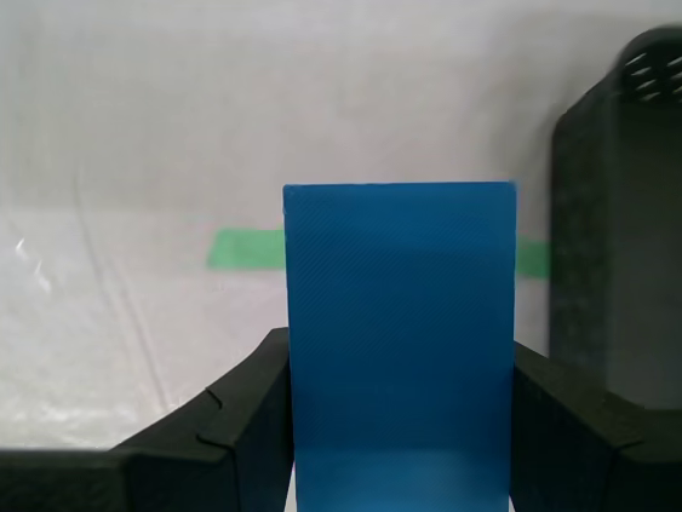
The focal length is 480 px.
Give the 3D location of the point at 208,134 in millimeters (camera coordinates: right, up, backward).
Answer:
(-62, 57, -225)

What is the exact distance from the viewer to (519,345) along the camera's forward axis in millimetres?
93

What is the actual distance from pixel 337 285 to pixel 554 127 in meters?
0.199

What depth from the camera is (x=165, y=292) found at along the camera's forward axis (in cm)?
21.9

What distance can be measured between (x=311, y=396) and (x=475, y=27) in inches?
8.61

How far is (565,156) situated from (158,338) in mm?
205

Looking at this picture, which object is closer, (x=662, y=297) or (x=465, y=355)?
(x=465, y=355)

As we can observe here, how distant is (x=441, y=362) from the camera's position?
0.278ft

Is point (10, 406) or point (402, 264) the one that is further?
point (10, 406)

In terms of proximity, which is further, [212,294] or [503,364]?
[212,294]

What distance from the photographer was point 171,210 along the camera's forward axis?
0.223 m

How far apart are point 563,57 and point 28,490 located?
0.272 meters

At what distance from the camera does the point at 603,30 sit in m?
0.241

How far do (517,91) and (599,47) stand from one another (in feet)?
0.159

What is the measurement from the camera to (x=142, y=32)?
22.7 centimetres

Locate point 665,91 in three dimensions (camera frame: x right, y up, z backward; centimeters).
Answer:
(15.3, 7.7, -22.3)

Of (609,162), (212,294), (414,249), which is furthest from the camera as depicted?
(212,294)

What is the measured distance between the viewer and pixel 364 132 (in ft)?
0.754

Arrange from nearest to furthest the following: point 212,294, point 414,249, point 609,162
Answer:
point 414,249 < point 609,162 < point 212,294

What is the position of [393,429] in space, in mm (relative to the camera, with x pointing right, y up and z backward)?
(10, -32, -86)

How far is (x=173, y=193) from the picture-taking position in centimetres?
22.3

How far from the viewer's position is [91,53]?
0.225 metres

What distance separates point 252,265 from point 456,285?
0.153m
